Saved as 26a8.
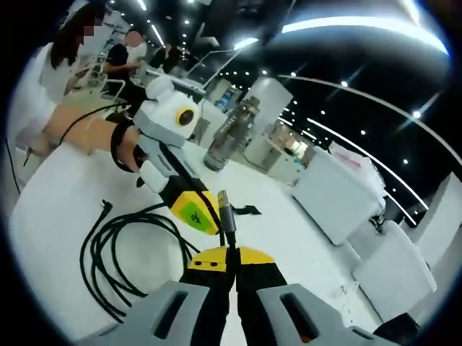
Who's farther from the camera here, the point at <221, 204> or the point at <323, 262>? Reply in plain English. Of the point at <221, 204> and the point at <323, 262>, the one farther from the camera is the point at <323, 262>.
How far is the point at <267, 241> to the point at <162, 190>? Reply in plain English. Going straight from the point at <267, 241> to the point at <162, 190> covers 26.4 cm.
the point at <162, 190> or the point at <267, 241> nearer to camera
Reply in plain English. Weighing the point at <162, 190> against the point at <267, 241> for camera distance, the nearer is the point at <162, 190>.
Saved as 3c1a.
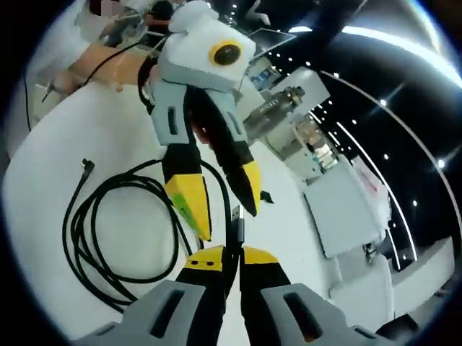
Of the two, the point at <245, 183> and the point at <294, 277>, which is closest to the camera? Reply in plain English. Depth-wise, of the point at <245, 183> and the point at <294, 277>, the nearer is the point at <245, 183>.
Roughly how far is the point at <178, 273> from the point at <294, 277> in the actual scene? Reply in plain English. The distance from the point at <178, 273> to the point at <294, 277> is 28.3 cm.
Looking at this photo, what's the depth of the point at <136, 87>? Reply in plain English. Measured from the camera, the point at <136, 87> is 23.8 cm away.
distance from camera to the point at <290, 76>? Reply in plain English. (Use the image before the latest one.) Along the camera's viewing axis, the point at <290, 76> is 361.9 cm out.
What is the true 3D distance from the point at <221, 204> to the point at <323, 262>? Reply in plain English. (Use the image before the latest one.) The estimated distance from the point at <323, 262> to the point at <221, 204> is 44.0 cm.
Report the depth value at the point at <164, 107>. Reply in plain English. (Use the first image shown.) The point at <164, 107> appears at a camera distance of 15.0 cm.
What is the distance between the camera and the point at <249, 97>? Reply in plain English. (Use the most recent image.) Judging by eye, the point at <249, 97> is 198.7 cm from the camera.
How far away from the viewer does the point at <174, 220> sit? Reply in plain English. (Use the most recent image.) The camera sees the point at <174, 220> at a depth of 17.2 cm.
